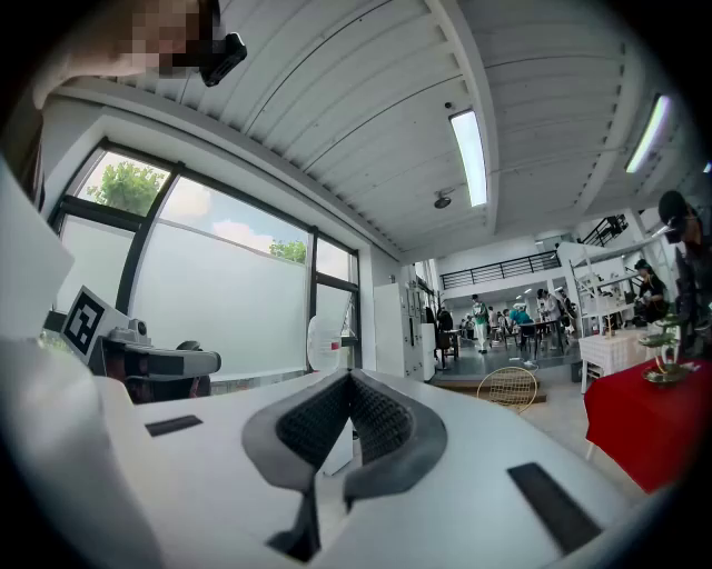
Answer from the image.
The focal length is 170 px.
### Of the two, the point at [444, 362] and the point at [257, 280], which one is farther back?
The point at [444, 362].

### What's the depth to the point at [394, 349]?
About 2.11 m.

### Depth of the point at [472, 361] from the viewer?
Around 3.30 m.

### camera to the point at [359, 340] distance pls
Estimated at 2.47 m.

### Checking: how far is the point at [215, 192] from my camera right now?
The point at [215, 192] sits about 1.27 m away.

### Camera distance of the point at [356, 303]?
Roughly 2.60 m.

